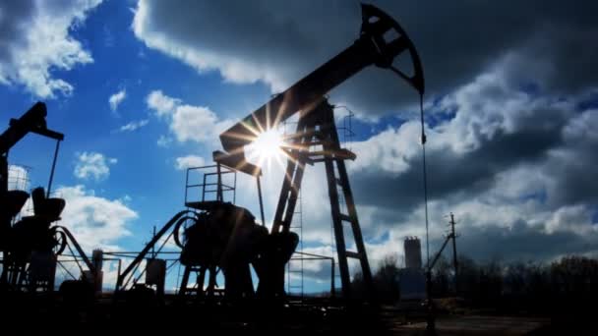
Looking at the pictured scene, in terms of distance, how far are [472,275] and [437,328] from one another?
57.8 m

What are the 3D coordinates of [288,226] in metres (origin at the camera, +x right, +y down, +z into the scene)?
(-0.29, 1.62, 13.77)

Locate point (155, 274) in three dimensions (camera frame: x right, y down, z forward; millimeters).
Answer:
(-3123, 2329, 10836)

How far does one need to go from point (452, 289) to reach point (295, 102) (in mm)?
54814

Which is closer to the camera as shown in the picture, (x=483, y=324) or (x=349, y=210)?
(x=483, y=324)

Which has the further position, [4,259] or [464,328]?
[4,259]

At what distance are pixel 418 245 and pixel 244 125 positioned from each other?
59.4 meters

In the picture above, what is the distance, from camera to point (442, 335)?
29.1 feet

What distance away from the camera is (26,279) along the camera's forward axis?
520 inches

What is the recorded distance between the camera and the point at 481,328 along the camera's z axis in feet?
34.9

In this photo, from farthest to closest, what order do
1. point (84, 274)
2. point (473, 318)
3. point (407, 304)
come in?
point (407, 304), point (473, 318), point (84, 274)

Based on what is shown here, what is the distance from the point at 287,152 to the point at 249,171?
1553 millimetres

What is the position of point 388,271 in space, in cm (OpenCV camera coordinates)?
(1249, 1456, 6969)

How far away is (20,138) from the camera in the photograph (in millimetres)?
14820

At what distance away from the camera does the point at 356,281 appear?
61.8 m

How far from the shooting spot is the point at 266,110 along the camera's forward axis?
13414 mm

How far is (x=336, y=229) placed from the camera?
45.3ft

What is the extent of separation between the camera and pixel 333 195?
14.1m

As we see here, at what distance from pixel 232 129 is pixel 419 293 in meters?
47.2

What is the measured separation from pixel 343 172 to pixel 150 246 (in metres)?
5.92

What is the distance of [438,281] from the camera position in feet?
197

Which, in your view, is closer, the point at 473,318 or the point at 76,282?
the point at 76,282

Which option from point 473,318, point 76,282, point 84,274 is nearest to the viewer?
point 76,282
